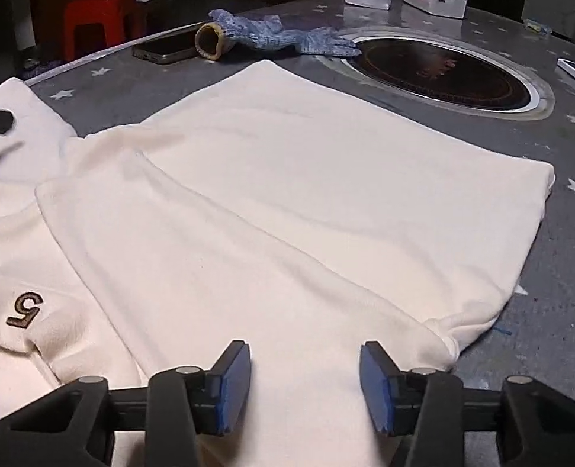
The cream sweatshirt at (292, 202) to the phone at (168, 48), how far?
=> 32.2 cm
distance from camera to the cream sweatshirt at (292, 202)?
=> 25.6 cm
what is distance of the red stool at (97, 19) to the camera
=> 172.7 cm
